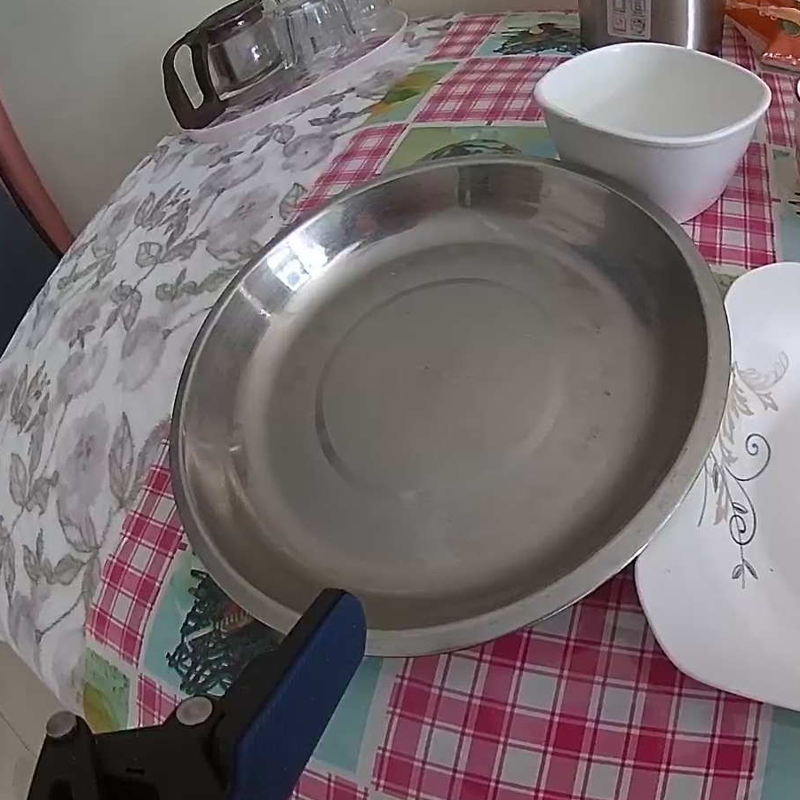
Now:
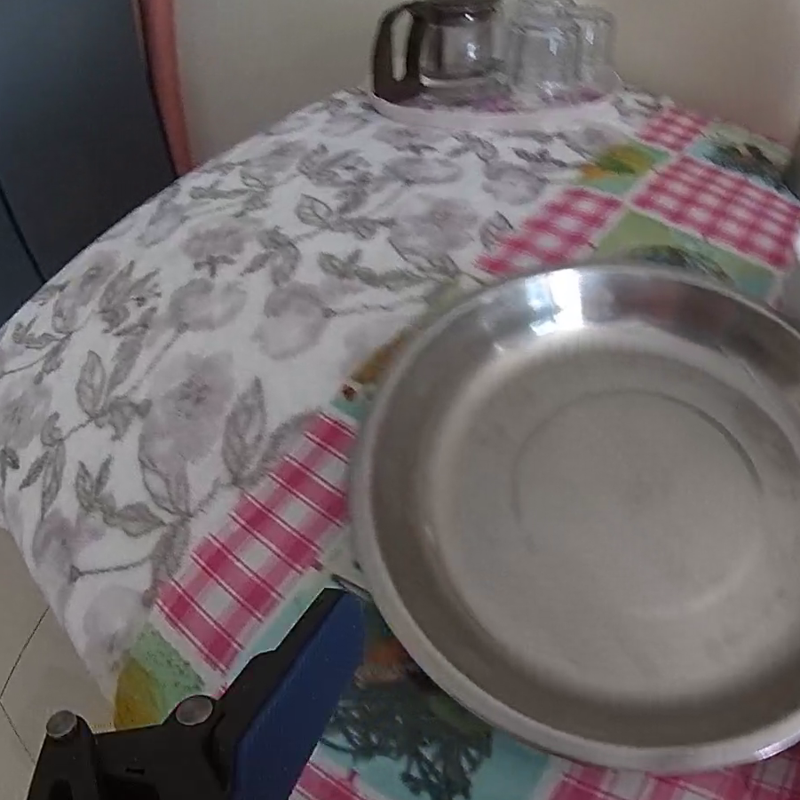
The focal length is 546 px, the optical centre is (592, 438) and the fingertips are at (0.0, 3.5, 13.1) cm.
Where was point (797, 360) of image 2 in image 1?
[557, 194]
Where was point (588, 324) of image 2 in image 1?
[360, 246]
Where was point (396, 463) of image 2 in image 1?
[211, 440]
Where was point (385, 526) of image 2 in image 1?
[203, 498]
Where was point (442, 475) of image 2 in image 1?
[255, 434]
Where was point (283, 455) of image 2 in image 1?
[149, 467]
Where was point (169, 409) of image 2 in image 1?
[71, 471]
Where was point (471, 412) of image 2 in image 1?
[272, 368]
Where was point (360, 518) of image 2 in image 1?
[184, 499]
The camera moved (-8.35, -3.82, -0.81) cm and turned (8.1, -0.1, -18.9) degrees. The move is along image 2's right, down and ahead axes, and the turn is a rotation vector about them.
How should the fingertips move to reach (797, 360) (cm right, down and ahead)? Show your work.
In image 1: (557, 194)
Lens distortion: significant, but it mostly cancels in the depth
Without the rotation = (557, 194) rotated by (-8.1, 0.1, 18.9) degrees = (624, 282)
Disparity in x = 624 - 797 = -173 px
Pixels from centre = 624 - 592 = 32 px
Depth = (focal length * move right - pixels from centre * move ahead) / disparity = (546 * (-8.35) - 32 * (-0.81)) / (-173) = (-4559.1 - (-25.92)) / (-173) = -4533.18 / (-173) = 26.2 cm
Right of the camera: about 10.5 cm
Down from the camera: about -4.0 cm
Offset = (right, down, depth) - fingertips = (10.5, -4.0, 26.2) - (0.0, 3.5, 13.1) = (10.5, -7.5, 13.1) cm
Would closing now pinch that exact spot? no
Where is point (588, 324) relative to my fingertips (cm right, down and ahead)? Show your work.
In image 1: (360, 246)
Lens distortion: too large to triangulate
Estimated depth: about 28.0 cm
Right of the camera = (x - centre x) * depth / focal length = (588 - 592) * 28.0 / 546 = -0.2 cm
Down from the camera = (y - centre y) * depth / focal length = (324 - 438) * 28.0 / 546 = -5.8 cm
Offset = (right, down, depth) - fingertips = (-0.2, -5.8, 28.0) - (0.0, 3.5, 13.1) = (-0.2, -9.3, 14.9) cm
Would closing now pinch that exact spot? no
